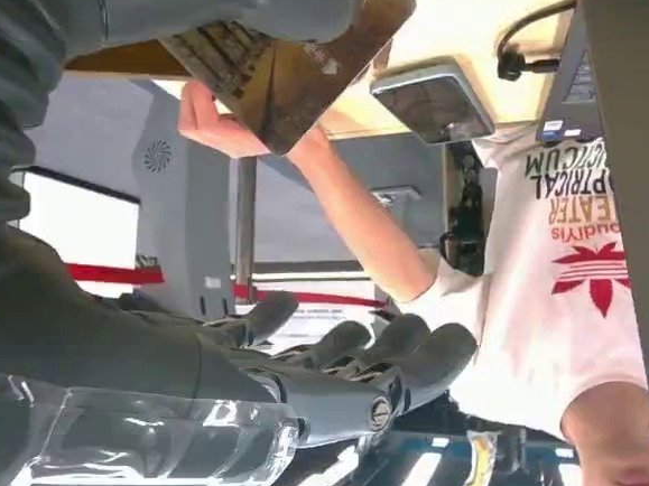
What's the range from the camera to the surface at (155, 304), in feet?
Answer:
About 4.1 ft
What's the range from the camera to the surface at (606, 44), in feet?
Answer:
About 0.9 ft
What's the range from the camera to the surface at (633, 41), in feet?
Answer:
About 0.9 ft
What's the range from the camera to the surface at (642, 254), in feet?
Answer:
About 0.7 ft
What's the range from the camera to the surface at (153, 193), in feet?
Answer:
About 4.2 ft
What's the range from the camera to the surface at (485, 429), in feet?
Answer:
About 5.8 ft
